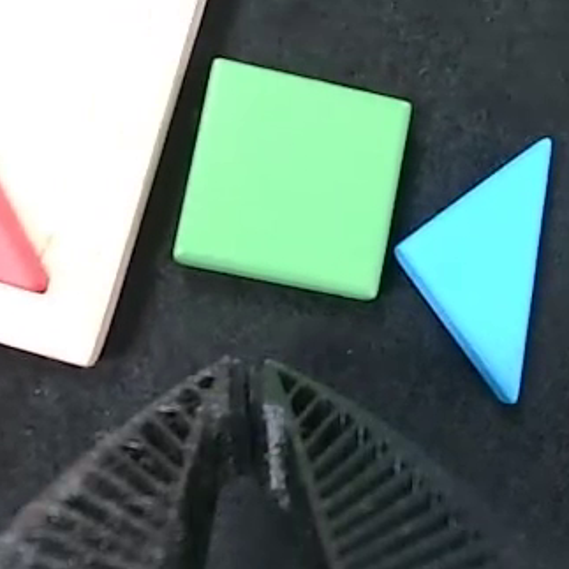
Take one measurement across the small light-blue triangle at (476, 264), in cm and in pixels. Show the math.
True size: about 2.5 cm
Endpoints: (396, 253), (534, 272)
Size in pixels = sqrt((534 - 396)^2 + (272 - 253)^2) = 139 px
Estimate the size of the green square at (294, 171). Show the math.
True size: about 3.7 cm
Endpoints: (273, 280), (313, 80)
Size in pixels = sqrt((313 - 273)^2 + (280 - 80)^2) = 204 px
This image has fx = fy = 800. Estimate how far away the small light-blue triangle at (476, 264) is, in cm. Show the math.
Distance = focal length * true size / size in pixels = 800 * 2.5 / 139 = 14.4 cm
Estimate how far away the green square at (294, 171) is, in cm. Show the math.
Distance = focal length * true size / size in pixels = 800 * 3.7 / 204 = 14.5 cm
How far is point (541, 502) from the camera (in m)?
0.153
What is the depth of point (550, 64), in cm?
15.8
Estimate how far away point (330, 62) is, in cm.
15.4
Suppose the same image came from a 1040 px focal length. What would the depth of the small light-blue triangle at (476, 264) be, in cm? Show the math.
Distance = focal length * true size / size in pixels = 1040 * 2.5 / 139 = 18.7 cm
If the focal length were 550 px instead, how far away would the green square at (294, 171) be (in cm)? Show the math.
Distance = focal length * true size / size in pixels = 550 * 3.7 / 204 = 10.0 cm
